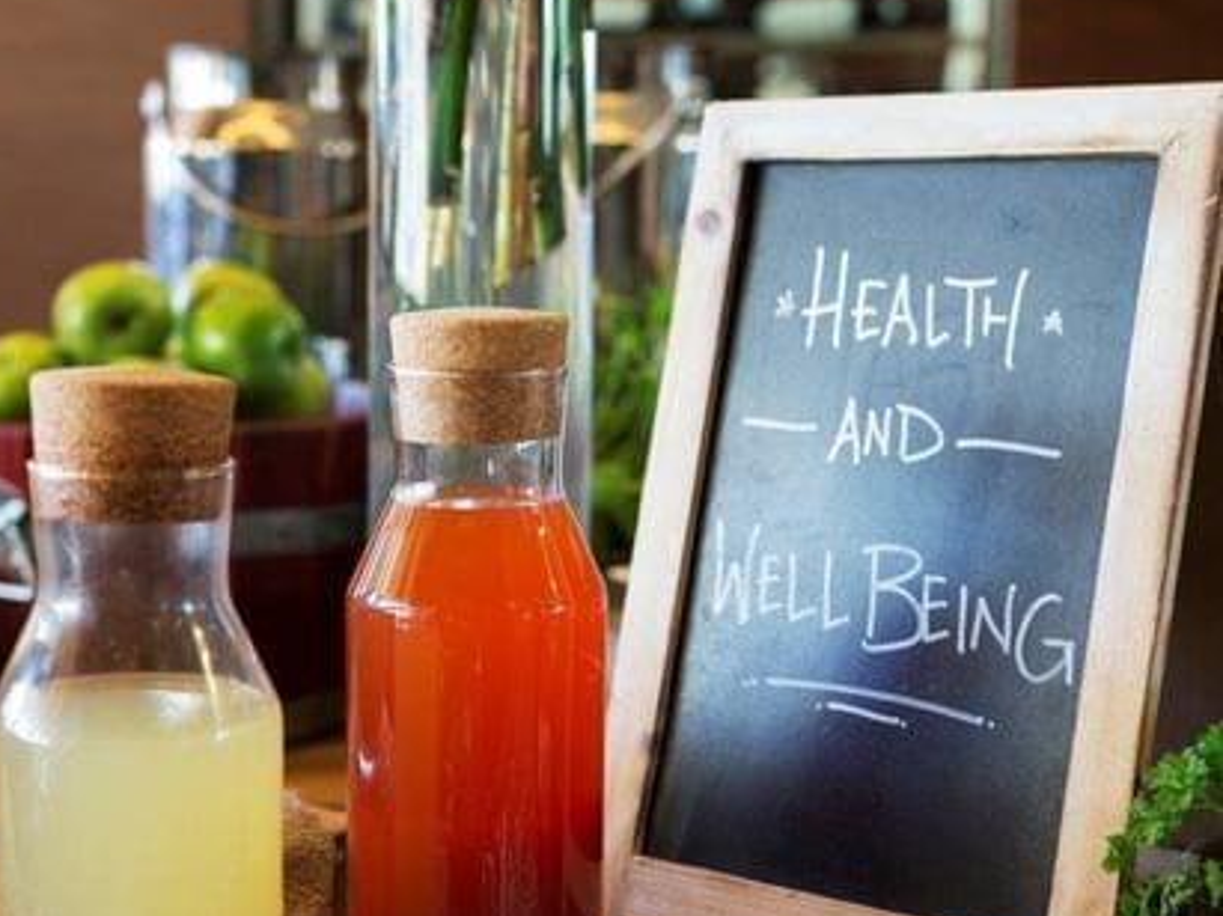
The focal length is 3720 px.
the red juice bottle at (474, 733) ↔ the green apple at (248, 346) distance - 2.5 ft.
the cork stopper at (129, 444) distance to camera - 3.9 ft.
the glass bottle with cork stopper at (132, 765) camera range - 4.0 ft.
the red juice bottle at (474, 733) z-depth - 4.2 ft.
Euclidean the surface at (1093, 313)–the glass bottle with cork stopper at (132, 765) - 1.3 ft.
